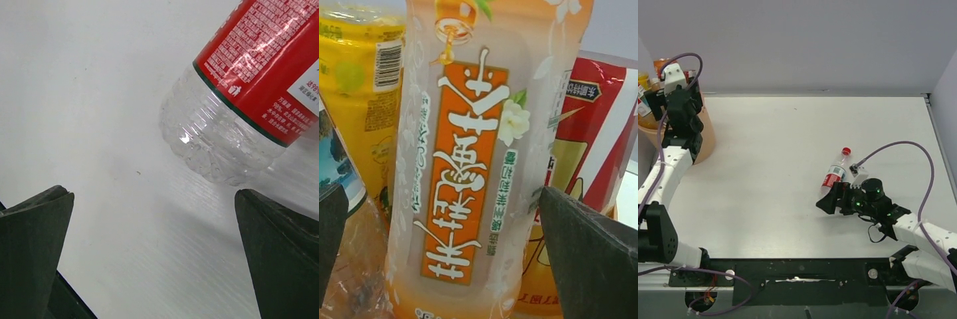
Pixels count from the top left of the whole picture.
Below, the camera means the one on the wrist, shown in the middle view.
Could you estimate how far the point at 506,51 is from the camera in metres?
0.107

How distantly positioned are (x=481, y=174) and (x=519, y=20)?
2.01 inches

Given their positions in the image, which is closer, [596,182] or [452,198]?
[452,198]

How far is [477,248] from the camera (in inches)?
5.30

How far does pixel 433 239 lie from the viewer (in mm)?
134

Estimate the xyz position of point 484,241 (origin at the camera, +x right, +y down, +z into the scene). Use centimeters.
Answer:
(0.2, 3.1, 13.4)

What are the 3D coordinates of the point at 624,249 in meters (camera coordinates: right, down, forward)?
(0.033, 0.020, 0.082)

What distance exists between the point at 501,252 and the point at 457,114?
0.191ft

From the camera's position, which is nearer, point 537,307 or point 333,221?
point 333,221

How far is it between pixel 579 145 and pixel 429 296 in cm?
9.4

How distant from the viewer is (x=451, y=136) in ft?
0.387

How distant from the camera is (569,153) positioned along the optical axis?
16.8cm

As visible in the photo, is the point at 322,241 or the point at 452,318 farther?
the point at 452,318

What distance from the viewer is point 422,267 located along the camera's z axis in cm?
13.9

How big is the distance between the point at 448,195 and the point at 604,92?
0.277 ft

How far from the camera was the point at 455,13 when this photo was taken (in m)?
0.104

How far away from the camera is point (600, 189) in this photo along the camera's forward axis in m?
0.176
